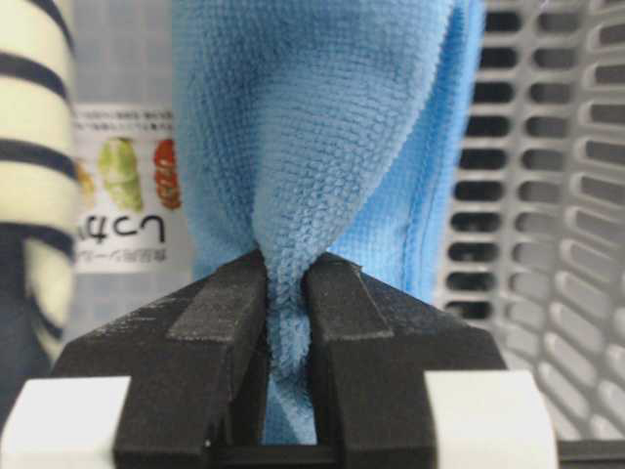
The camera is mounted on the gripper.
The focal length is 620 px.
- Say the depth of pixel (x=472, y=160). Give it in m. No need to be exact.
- ~0.26 meters
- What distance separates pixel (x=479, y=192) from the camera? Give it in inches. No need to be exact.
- ~10 inches
